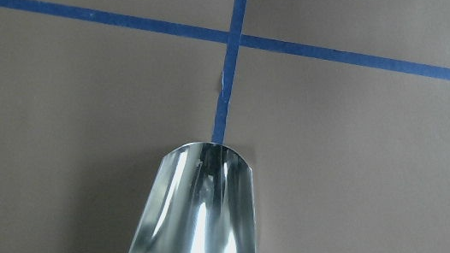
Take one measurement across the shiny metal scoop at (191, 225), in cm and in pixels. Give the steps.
Real span ≈ 8.9 cm
Edges: (139, 225), (254, 225)
Span in pixels = 254 - 139 = 115 px
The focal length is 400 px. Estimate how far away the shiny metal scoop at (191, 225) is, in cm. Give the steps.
Depth = focal length · real span / span in pixels = 400 · 8.9 / 115 = 31.0 cm
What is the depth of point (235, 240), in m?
0.314
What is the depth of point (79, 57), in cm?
32.6
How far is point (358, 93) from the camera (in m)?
0.341
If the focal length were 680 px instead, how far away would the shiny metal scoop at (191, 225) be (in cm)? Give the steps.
Depth = focal length · real span / span in pixels = 680 · 8.9 / 115 = 52.6 cm
